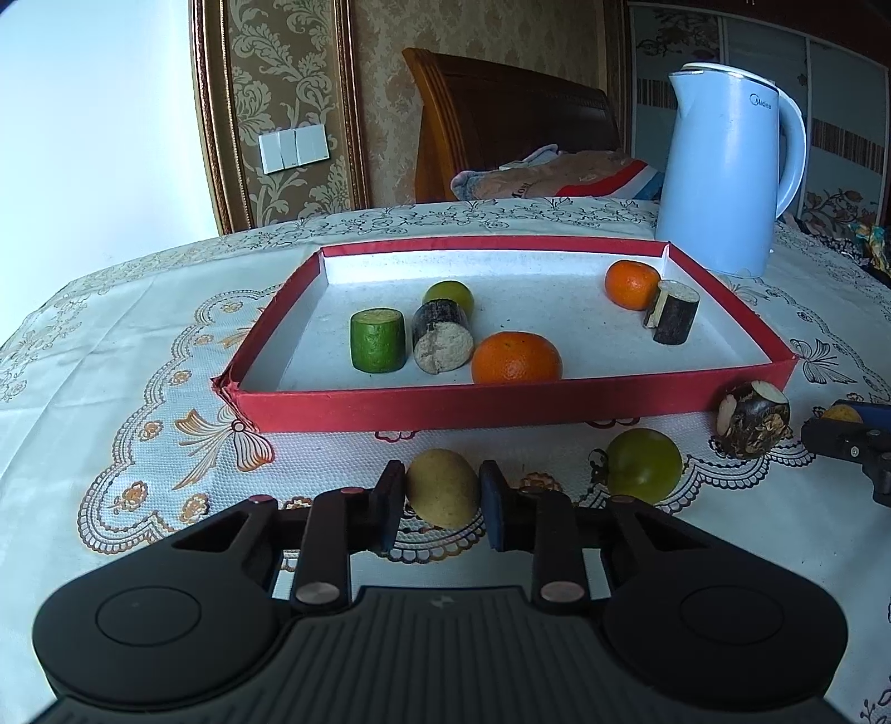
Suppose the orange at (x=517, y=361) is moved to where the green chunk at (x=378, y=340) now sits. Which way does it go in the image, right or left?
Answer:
left
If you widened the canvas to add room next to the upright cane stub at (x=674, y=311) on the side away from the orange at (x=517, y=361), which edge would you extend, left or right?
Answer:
right
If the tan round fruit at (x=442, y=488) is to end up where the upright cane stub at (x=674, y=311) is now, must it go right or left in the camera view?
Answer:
right
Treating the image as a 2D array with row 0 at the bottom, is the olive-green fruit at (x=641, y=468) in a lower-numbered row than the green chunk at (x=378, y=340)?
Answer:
yes
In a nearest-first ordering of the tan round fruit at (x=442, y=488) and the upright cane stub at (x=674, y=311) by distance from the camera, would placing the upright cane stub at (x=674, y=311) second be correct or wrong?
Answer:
correct
